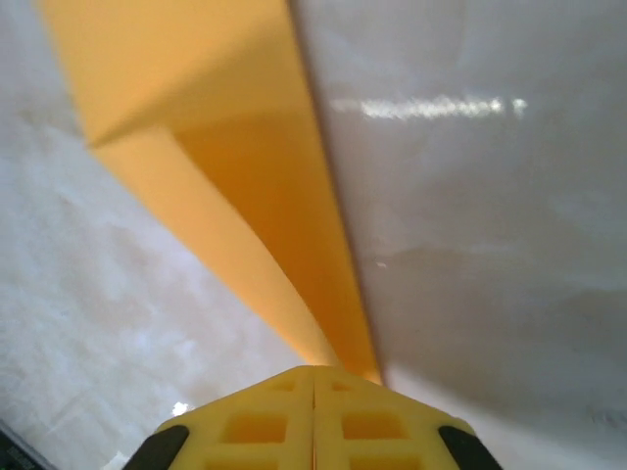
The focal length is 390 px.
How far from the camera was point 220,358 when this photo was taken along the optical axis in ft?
0.446

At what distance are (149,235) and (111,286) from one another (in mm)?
44

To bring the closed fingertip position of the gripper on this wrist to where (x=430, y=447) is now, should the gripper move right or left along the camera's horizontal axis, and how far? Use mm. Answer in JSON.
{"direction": "right", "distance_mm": 17}

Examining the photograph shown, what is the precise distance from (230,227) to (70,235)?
0.322ft

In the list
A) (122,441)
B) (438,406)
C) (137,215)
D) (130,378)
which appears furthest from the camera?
(122,441)

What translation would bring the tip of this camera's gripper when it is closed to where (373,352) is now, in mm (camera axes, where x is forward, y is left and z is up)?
(5, -15, 6)

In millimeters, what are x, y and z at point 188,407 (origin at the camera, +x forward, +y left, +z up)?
(160, 53, -71)

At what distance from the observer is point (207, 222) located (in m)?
0.116

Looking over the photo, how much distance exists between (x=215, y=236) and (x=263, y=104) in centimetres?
4.4

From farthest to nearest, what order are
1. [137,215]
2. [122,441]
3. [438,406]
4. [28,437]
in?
[28,437], [122,441], [137,215], [438,406]

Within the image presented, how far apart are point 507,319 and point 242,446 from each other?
56mm

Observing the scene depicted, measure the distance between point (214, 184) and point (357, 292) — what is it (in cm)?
5.0

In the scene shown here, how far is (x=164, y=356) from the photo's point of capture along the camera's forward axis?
0.515ft

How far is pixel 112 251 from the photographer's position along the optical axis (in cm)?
15.1

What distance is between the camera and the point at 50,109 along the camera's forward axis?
0.141m

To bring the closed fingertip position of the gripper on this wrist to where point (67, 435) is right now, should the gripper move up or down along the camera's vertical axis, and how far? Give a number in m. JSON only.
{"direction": "down", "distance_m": 0.102}

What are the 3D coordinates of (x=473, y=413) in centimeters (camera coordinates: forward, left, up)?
(8.9, -3.7, -4.1)

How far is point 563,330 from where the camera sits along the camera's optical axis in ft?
0.239

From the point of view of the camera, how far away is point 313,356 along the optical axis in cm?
11.0

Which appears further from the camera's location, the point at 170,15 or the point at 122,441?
the point at 122,441

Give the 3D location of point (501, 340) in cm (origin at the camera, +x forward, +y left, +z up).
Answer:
(8.0, -3.9, -2.1)

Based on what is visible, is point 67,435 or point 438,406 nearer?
point 438,406

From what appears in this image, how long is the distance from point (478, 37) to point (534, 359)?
0.205 ft

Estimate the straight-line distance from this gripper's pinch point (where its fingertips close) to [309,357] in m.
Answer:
0.018

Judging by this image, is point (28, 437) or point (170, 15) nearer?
point (170, 15)

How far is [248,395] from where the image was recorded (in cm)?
7.5

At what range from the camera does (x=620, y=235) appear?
0.063m
